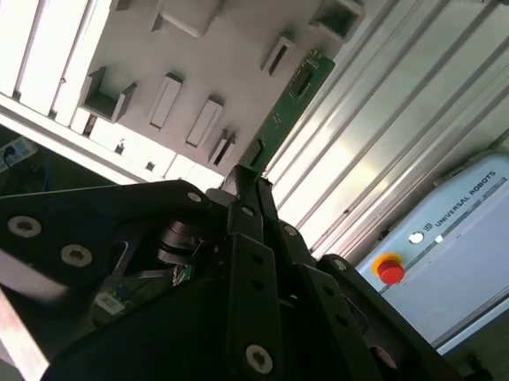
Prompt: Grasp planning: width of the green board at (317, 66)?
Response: 13 mm.

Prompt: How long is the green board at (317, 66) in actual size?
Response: 60 mm.

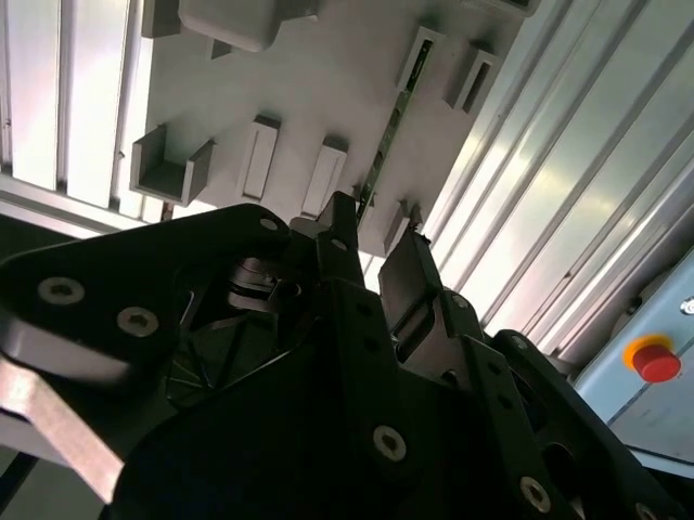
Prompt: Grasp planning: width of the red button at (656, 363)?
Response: 30 mm.

